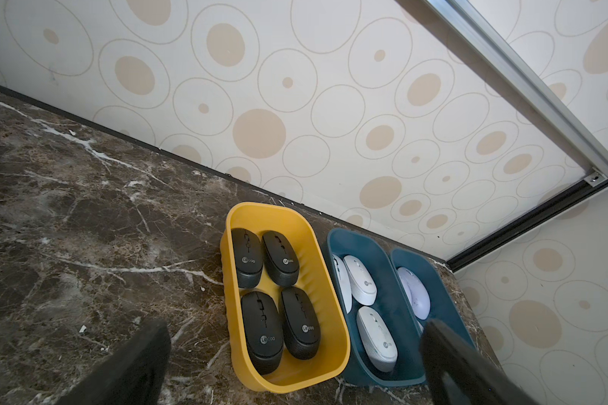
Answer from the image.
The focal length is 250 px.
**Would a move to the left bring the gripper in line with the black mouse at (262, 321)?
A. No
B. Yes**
B.

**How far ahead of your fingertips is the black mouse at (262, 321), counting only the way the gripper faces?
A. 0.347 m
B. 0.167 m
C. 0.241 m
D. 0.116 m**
B.

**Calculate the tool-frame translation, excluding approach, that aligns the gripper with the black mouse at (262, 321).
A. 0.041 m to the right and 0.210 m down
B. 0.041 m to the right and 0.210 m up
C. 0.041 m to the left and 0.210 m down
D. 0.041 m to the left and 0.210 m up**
C.

